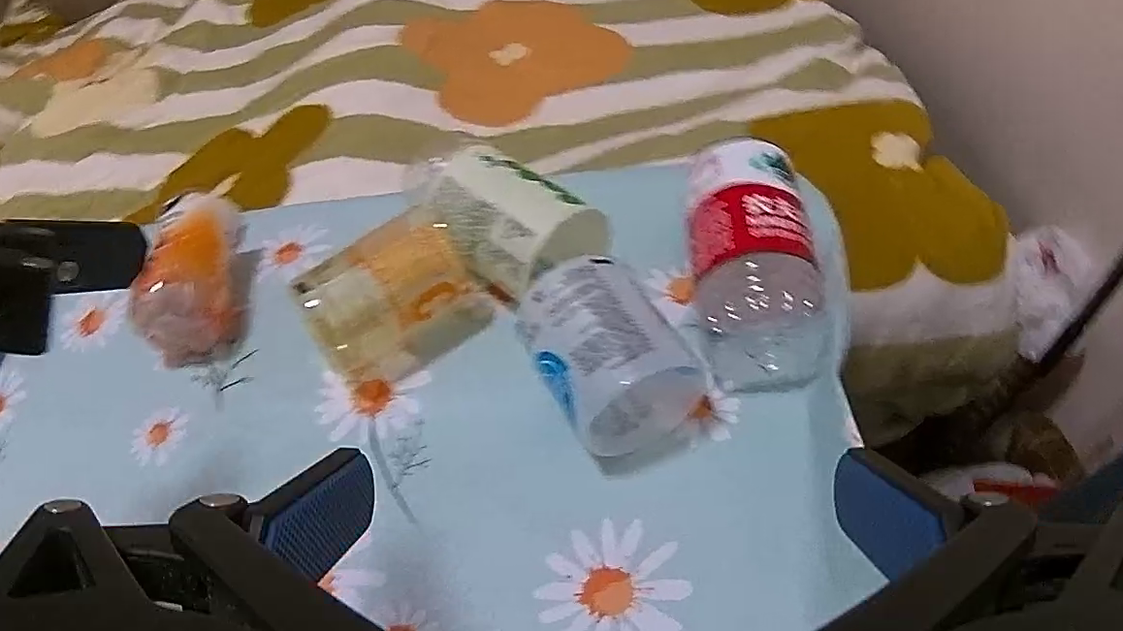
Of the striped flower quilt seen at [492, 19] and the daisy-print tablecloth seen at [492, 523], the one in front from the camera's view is the daisy-print tablecloth.
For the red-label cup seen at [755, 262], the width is six centimetres.
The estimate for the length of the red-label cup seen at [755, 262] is thirteen centimetres.
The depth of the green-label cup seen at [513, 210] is thirty-six centimetres.
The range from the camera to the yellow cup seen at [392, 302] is thirty-four centimetres.
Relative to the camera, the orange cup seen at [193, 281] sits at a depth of thirty-five centimetres.
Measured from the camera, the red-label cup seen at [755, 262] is thirty-three centimetres away.
